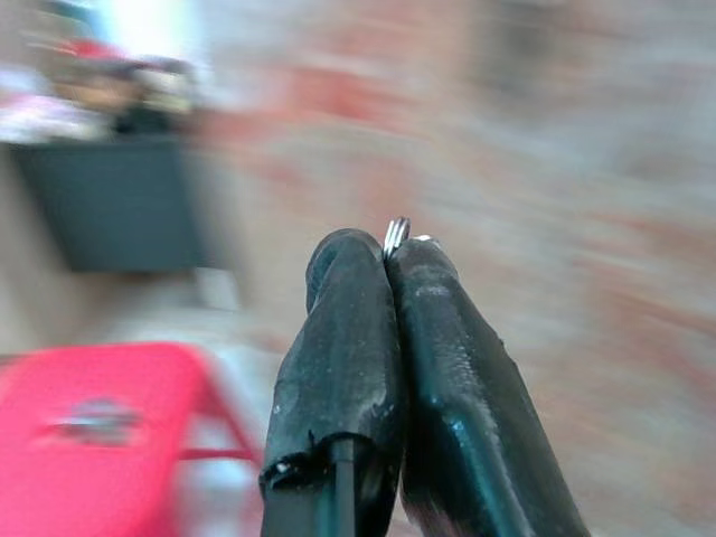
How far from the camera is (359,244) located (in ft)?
0.273

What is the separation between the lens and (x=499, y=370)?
0.058 metres

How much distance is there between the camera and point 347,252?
80 mm

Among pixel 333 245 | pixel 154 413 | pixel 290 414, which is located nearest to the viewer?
pixel 290 414

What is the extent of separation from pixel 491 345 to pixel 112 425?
574 millimetres

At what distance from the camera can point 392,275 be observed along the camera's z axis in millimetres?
79

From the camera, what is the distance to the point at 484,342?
0.199ft

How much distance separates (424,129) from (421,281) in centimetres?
25.7

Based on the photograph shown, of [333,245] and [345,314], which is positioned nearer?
[345,314]

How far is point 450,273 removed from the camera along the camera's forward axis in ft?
0.250

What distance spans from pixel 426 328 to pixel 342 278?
0.016 metres

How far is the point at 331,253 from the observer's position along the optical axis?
0.085 m

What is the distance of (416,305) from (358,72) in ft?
0.985

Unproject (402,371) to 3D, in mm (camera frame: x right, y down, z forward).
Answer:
(6, 15, 59)

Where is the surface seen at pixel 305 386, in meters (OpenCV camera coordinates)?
(-0.006, 0.016, 0.056)

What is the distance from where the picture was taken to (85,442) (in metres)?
0.501

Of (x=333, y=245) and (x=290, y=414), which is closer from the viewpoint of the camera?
(x=290, y=414)
